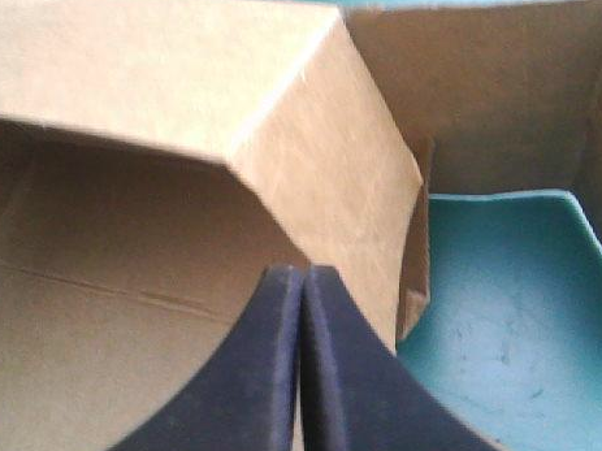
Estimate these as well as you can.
What is the current distance between the fingertips and the smooth teal-green cover at (525, 345)? Round it. Say it as you would aloud. -> twenty-seven centimetres
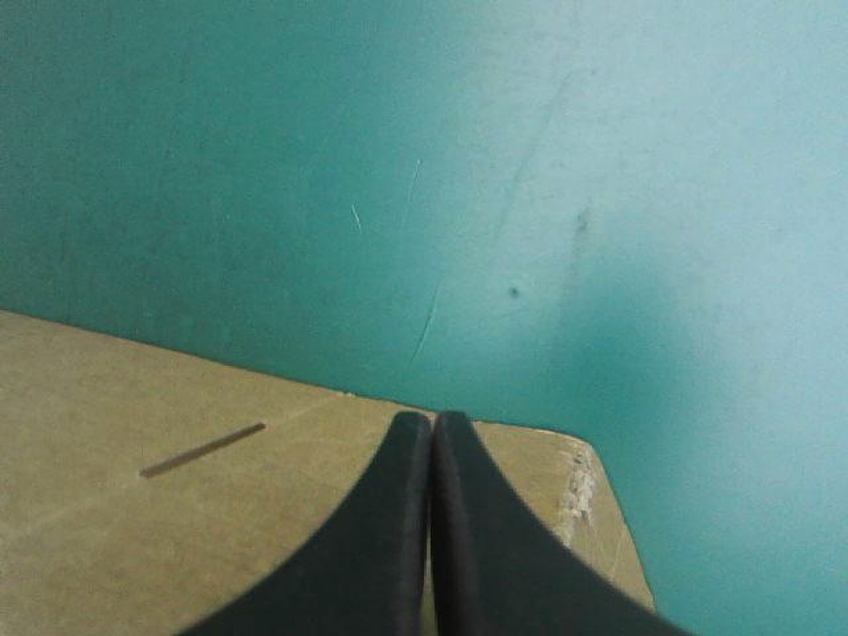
What is the current distance between the fingertips and the smooth teal-green cover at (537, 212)? Round it. Say it as you would aloud. -> sixteen centimetres
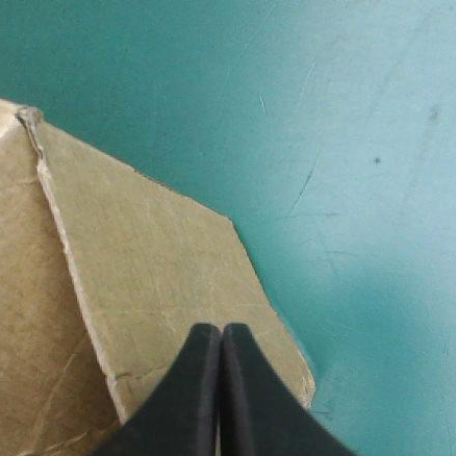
What is the current distance between the fingertips and the smooth teal-green cover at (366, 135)? Round it. Say it as you would aloud. -> twenty centimetres
